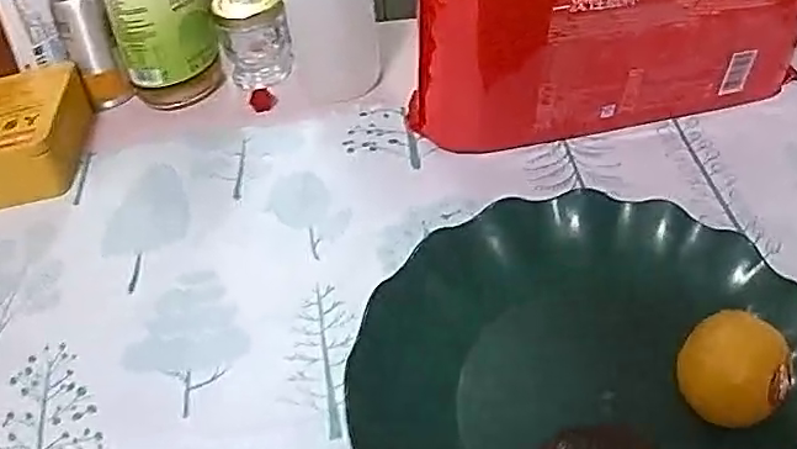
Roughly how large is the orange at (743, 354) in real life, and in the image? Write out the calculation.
Actual size ≈ 5.4 cm
Edges: (706, 421), (764, 319)
Apparent size = √((764 − 706)² + (421 − 319)²) = 117 px
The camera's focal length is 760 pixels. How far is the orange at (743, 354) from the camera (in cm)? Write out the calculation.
Distance from the camera = focal length × actual size / apparent size = 760 × 5.4 / 117 = 35.1 cm
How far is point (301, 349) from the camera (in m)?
0.388
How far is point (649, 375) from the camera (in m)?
0.369
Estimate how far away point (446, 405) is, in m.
0.360
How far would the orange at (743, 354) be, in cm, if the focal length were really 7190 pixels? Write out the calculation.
Distance from the camera = focal length × actual size / apparent size = 7190 × 5.4 / 117 = 331.8 cm
